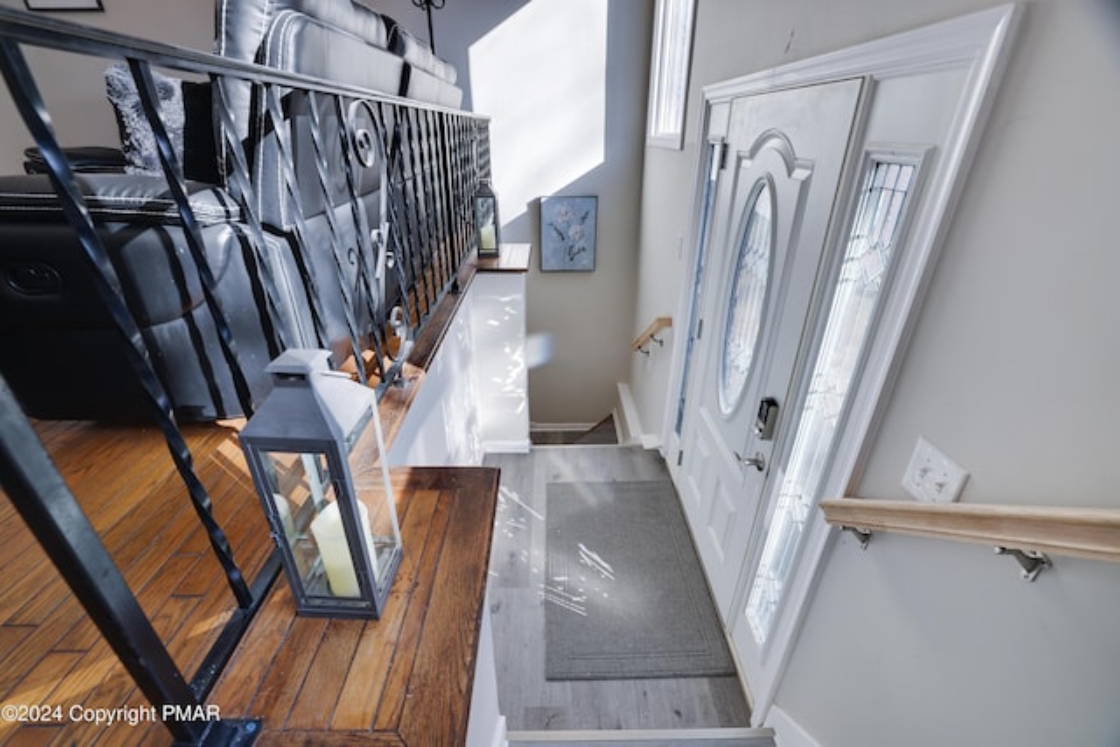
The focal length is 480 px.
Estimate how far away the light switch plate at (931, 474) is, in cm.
99.7
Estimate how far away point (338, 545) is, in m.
0.762
